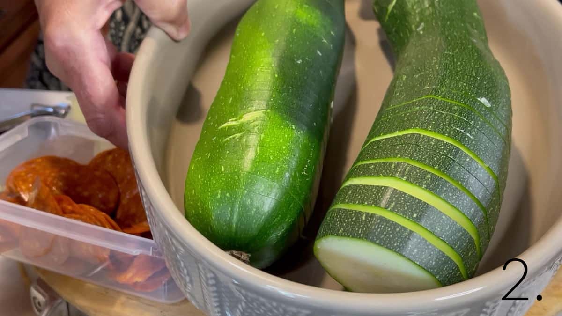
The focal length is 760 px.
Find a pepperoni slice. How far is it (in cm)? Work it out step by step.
Position in the image: (67, 181)
Opposite edges: (11, 170), (118, 193)
Apparent size = sqrt((118 - 11)**2 + (193 - 170)**2) = 109 px
Actual size ~ 6.2 cm
Depth = focal length * actual size / apparent size = 760 * 6.2 / 109 = 43.2 cm
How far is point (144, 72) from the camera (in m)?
0.369
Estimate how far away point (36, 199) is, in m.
0.411
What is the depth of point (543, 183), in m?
0.365
